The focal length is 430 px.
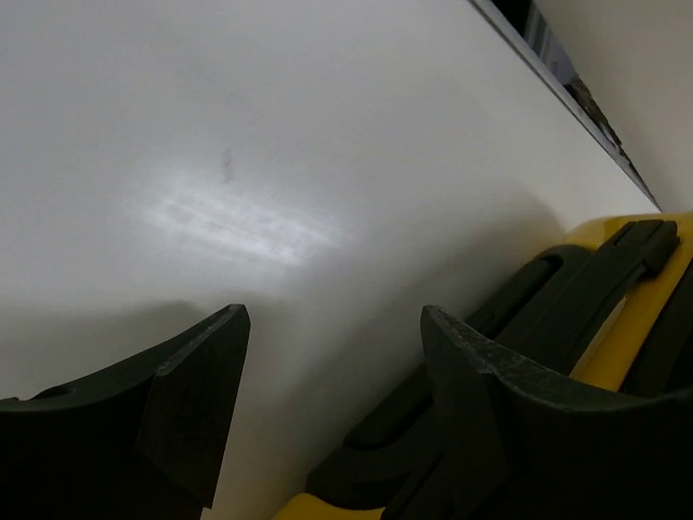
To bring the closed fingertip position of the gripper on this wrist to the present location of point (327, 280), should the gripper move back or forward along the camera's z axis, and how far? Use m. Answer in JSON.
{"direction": "forward", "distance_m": 0.050}

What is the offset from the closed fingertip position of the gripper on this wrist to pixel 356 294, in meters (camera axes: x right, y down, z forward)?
(0.009, -0.002, 0.062)

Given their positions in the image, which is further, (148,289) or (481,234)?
(481,234)

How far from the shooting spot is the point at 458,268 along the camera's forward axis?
10.29 inches

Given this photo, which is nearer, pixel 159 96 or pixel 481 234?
pixel 159 96

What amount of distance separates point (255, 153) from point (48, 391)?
12.0 cm

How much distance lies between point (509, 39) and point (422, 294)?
19.4 cm

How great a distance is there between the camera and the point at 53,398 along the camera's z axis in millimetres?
69

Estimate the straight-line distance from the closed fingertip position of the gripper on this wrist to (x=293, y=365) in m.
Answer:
0.05

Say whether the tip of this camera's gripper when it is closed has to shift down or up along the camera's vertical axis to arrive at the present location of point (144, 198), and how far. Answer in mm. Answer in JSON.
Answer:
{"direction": "up", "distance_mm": 40}

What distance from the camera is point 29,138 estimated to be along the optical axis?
0.415ft

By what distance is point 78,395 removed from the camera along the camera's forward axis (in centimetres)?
7.0

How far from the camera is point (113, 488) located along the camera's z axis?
2.70 inches

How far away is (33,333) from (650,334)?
23.8cm

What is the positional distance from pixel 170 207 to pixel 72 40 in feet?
0.19

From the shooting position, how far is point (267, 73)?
0.17 metres

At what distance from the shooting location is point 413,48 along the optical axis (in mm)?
226

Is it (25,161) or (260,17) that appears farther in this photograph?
(260,17)

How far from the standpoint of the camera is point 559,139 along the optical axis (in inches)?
13.01

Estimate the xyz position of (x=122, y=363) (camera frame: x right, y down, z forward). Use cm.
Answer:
(-5.0, 2.1, 9.2)

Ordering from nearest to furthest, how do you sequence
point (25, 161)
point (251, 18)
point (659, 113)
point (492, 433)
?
point (492, 433)
point (25, 161)
point (251, 18)
point (659, 113)

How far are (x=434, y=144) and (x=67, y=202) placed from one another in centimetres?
18.2

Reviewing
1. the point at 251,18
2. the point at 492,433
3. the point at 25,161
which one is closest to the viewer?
the point at 492,433

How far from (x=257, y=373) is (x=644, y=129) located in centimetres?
42.2

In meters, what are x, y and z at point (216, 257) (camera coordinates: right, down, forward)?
(-0.052, -0.003, 0.165)

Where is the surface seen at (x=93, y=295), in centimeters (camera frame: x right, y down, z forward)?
(-8.5, 1.0, 14.0)

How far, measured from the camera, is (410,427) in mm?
184
